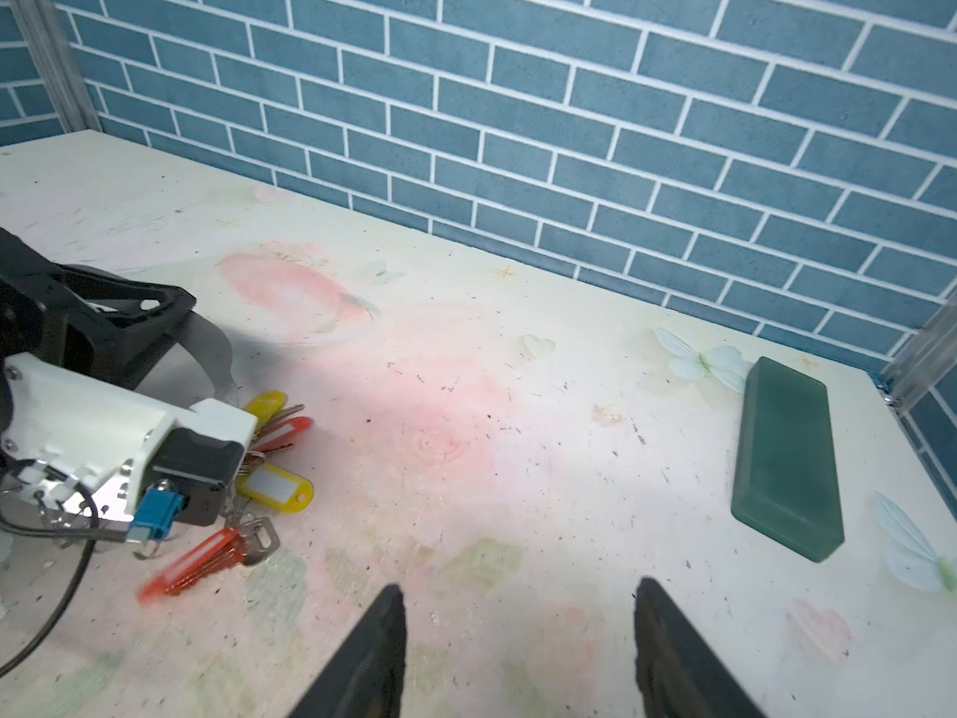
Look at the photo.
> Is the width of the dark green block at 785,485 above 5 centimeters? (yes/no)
yes
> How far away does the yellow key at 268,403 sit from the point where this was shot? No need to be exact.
approx. 31 centimeters
